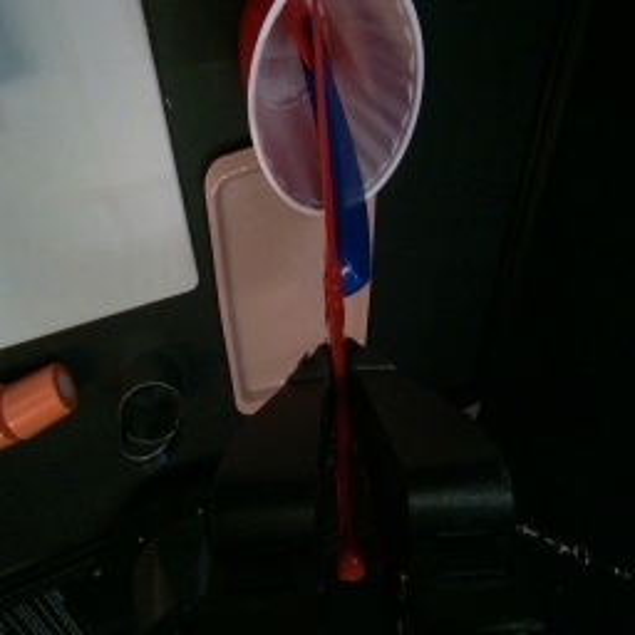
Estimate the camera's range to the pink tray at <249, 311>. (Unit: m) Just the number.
0.373
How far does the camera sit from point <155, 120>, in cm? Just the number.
27.1
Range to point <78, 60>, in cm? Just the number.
24.1
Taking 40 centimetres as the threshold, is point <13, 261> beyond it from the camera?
no
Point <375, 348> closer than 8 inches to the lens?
no
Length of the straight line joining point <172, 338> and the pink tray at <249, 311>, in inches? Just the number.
2.9
